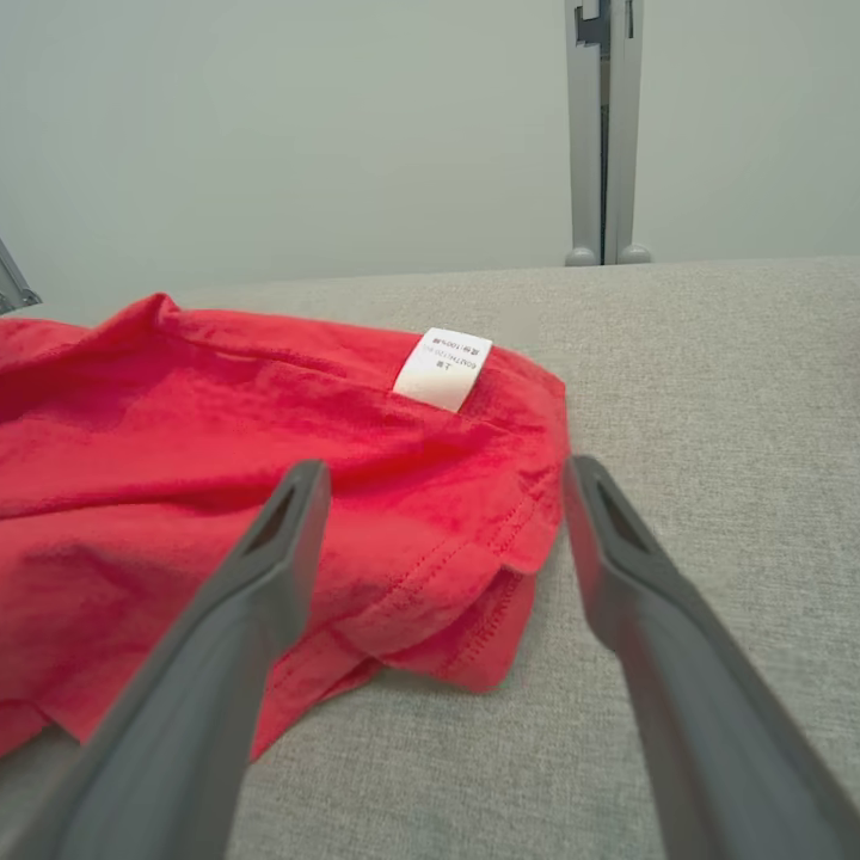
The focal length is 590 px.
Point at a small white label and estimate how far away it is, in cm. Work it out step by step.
Location: (442, 368)
Edge pixels: (410, 354), (475, 379)
Span in the image = sqrt((475 - 410)**2 + (379 - 354)**2) = 70 px
Physical span ~ 2.6 cm
Depth = focal length * physical span / span in the image = 590 * 2.6 / 70 = 21.9 cm
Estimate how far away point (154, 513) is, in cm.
18.8
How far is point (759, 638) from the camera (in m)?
0.179
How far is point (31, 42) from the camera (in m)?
0.780
